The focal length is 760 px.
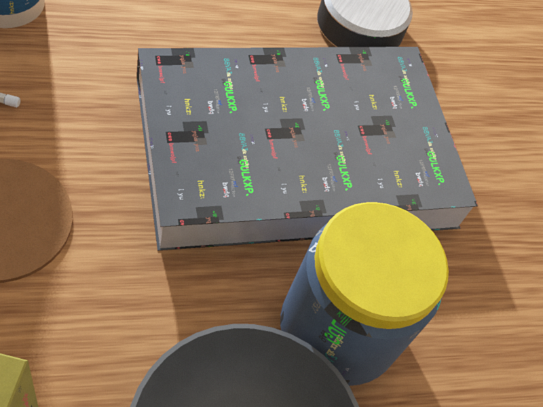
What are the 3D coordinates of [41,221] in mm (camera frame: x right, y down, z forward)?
(-166, 13, 546)

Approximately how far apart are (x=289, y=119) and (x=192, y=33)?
0.474 ft

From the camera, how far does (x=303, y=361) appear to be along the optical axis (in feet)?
1.597

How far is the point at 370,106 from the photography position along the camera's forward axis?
623mm

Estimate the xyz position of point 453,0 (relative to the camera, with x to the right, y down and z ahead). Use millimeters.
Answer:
(186, -208, 772)

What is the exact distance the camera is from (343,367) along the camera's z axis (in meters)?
0.493

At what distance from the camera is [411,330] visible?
1.494ft

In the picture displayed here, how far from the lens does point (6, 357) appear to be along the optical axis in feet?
1.000

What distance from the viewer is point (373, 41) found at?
68.0 centimetres

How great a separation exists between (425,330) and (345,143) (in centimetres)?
15.6

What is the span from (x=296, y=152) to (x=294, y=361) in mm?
169

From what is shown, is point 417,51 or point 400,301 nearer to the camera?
point 400,301

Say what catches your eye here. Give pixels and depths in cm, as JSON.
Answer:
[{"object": "jar", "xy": [366, 288], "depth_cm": 44.4}, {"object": "book", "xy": [292, 142], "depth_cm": 58.8}]

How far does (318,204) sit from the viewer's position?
56.1 centimetres

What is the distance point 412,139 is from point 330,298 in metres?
0.211

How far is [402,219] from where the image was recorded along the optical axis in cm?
47.6

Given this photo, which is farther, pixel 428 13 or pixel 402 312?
pixel 428 13
